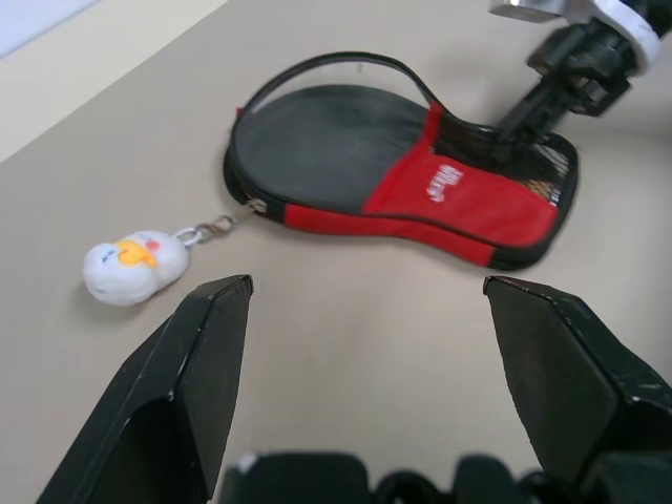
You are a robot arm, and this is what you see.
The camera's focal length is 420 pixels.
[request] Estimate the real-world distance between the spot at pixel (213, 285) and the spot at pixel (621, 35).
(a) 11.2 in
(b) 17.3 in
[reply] a
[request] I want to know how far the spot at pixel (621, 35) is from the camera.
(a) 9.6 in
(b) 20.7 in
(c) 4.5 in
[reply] a
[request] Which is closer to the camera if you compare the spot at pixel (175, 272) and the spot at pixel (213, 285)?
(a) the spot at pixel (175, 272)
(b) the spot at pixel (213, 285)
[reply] b
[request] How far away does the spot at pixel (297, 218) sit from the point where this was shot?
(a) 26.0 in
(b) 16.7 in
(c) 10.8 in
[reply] c
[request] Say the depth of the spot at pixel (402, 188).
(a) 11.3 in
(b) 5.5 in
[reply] a
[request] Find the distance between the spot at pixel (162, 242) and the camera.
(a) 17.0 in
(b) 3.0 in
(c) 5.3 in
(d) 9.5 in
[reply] d
